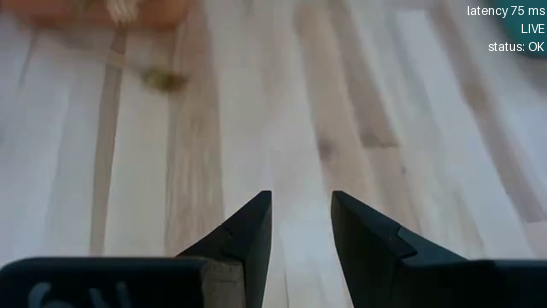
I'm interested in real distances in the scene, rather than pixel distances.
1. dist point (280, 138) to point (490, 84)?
My estimate is 10.0 inches.
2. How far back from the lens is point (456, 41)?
It's about 13.3 inches away.
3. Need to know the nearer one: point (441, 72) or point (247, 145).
Looks like point (247, 145).
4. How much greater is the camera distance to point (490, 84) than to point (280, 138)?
Around 2.2 inches deeper.
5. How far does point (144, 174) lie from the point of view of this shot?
Somewhere near 9.1 inches.
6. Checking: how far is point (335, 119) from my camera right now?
Around 10.8 inches.
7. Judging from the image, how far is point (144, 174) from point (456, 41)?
Around 15.0 inches, point to point.
